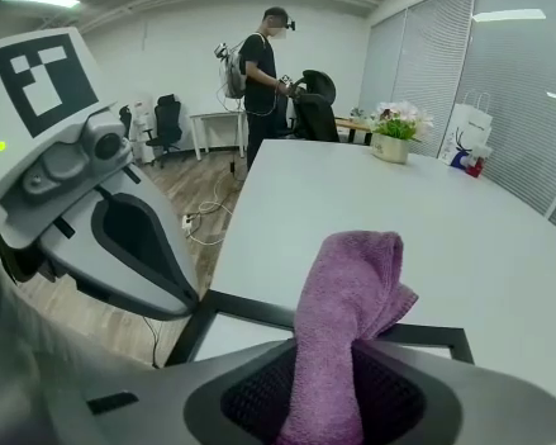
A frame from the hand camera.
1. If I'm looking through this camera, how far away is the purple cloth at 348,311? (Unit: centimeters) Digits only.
9.5
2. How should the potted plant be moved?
Hold it by the pot and keep it upright so the flowers aren't crushed.
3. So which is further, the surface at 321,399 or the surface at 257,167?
surface at 257,167
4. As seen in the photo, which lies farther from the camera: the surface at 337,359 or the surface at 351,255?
surface at 351,255
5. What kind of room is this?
An office-like room
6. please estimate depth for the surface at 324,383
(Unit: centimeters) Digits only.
7.3
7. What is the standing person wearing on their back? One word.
Backpack
